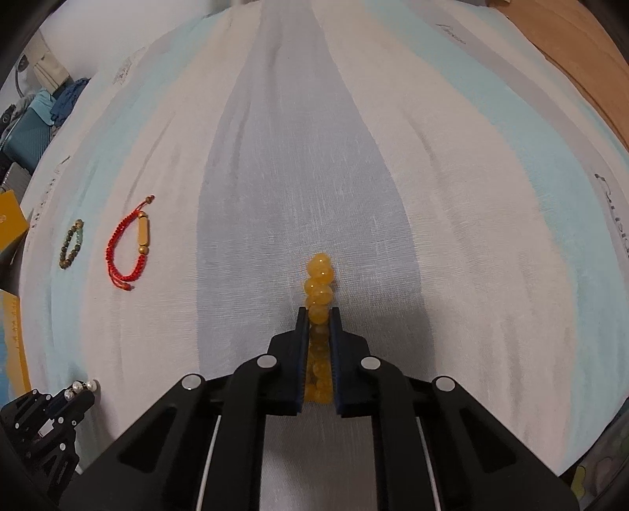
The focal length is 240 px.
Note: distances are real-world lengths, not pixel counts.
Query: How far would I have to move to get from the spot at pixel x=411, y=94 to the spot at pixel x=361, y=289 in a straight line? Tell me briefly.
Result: roughly 0.231 meters
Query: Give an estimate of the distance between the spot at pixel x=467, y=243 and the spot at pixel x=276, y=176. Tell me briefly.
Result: Looks like 0.152 meters.
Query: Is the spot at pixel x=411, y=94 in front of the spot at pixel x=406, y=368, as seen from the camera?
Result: No.
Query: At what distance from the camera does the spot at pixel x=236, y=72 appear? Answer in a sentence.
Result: Its depth is about 0.277 meters.
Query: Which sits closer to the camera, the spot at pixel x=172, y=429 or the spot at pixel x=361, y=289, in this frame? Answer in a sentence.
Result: The spot at pixel x=172, y=429 is nearer.
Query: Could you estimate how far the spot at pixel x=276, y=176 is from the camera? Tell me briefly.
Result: 0.180 meters or so.
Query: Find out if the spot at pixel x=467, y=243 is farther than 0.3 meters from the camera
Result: No.
